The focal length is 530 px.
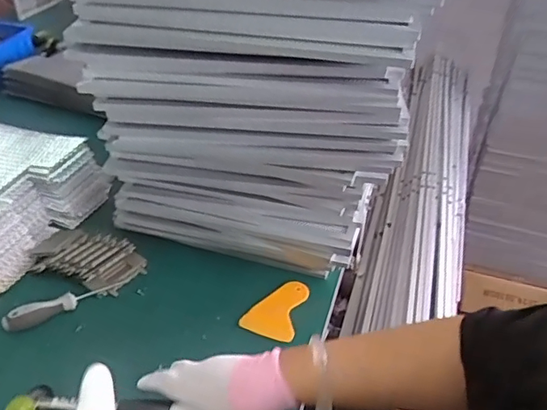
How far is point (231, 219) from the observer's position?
0.715 m

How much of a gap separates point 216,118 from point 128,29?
0.420ft

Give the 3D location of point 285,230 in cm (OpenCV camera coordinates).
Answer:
(1.6, 3.4, 69.8)

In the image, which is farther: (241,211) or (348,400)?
(241,211)

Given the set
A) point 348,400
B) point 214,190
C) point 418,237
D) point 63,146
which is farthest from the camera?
point 418,237

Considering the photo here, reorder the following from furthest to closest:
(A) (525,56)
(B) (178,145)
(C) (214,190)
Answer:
(A) (525,56)
(C) (214,190)
(B) (178,145)

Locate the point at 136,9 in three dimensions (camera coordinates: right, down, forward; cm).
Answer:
(-13.7, -19.5, 52.4)

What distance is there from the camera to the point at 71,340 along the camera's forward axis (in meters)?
0.661

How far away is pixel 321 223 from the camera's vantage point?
2.277 ft

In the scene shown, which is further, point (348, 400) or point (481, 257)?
point (481, 257)

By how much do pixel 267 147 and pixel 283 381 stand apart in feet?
0.851

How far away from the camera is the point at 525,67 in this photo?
1.299 m

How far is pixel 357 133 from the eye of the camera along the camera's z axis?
22.96 inches

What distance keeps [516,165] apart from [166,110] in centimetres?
120.7

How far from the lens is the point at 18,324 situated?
655 millimetres

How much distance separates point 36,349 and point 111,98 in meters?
0.325

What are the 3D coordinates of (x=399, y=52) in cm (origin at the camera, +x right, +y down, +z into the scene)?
(11.7, -14.2, 49.0)

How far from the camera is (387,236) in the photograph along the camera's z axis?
1.044 m

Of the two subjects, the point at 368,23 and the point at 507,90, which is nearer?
the point at 368,23

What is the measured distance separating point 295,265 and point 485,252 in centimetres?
112.5

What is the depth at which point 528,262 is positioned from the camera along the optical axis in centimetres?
163.5

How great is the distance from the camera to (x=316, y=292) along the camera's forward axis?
70.6 cm

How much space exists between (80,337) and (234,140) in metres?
0.321
